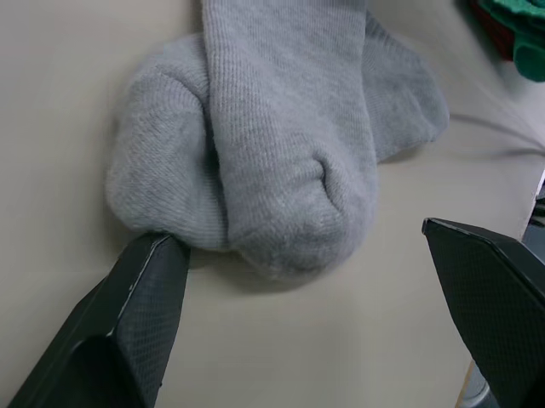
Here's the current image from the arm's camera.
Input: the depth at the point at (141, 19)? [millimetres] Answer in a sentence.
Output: The range from the camera to the point at (141, 19) is 102 millimetres.
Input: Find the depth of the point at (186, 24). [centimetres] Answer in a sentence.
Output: In camera coordinates, the point at (186, 24) has a depth of 11 centimetres.
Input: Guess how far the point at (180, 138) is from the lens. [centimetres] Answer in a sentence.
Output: The camera is separated from the point at (180, 138) by 9 centimetres.
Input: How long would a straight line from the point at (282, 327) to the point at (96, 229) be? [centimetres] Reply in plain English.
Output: Straight-line distance, the point at (282, 327) to the point at (96, 229): 6 centimetres.
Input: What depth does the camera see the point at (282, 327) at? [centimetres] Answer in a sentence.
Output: The distance from the camera to the point at (282, 327) is 10 centimetres.
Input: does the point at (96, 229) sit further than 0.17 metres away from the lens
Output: no
